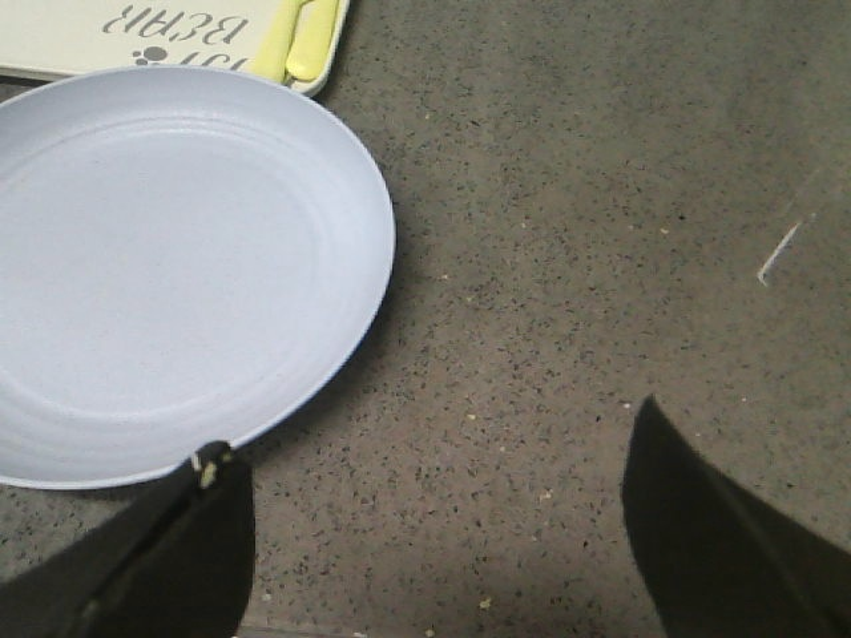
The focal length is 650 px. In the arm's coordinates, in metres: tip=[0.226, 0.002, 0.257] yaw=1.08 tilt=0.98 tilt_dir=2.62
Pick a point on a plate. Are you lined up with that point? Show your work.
Plate: at (196, 219)
Where the gripper would land if lowered straight down: (422, 630)
Error right in the picture: about -0.111 m
Error up in the picture: about 0.184 m
Picture right, in the arm's axes = (cos(yaw), sin(yaw)) = (cos(1.08), sin(1.08)) = (0.471, 0.882)
Picture up, in the arm's axes = (-sin(yaw), cos(yaw)) = (-0.882, 0.471)
Move = error right * picture right + error up * picture up = -0.111 * (0.471, 0.882) + 0.184 * (-0.882, 0.471) = (-0.215, -0.011) m
Goal = tip + move = (0.226, 0.002) + (-0.215, -0.011) = (0.011, -0.009) m
Length of the move = sqrt((-0.215)^2 + (-0.011)^2) = 0.215 m
Lined up (within 0.02 m)? 0.215 >= 0.02, so no
